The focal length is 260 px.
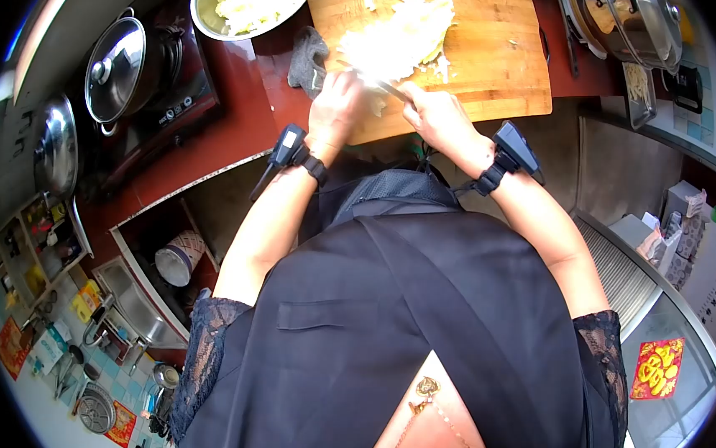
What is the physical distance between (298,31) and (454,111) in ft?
1.079

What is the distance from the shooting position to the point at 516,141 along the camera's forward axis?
25.8cm

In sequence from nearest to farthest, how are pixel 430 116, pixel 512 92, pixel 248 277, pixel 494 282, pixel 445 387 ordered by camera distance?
1. pixel 445 387
2. pixel 494 282
3. pixel 248 277
4. pixel 430 116
5. pixel 512 92

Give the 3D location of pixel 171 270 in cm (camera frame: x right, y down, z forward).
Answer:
(-103.9, 26.3, 114.1)

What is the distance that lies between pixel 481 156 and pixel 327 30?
0.359 meters

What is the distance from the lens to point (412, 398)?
0.133 meters

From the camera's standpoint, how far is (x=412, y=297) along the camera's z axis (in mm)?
186

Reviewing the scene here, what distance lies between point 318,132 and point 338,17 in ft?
0.787

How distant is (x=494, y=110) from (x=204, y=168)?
74.1cm

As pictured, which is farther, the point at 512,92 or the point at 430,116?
the point at 512,92

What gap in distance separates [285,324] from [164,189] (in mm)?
732

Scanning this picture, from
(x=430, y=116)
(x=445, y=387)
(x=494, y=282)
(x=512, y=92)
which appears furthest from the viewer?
(x=512, y=92)

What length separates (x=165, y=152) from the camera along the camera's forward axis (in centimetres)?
58.3

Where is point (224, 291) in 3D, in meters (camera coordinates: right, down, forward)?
(-0.161, 0.081, 0.273)

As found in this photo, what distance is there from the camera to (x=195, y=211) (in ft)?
4.505

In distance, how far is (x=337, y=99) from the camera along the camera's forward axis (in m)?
0.363

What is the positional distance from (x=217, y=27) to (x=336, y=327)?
1.853 feet

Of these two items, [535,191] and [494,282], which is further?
[535,191]

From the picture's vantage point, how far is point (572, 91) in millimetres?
444

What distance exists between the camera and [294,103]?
0.460 meters

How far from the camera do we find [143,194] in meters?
0.625

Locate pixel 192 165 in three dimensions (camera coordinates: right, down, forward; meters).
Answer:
(-0.470, -0.165, 0.607)
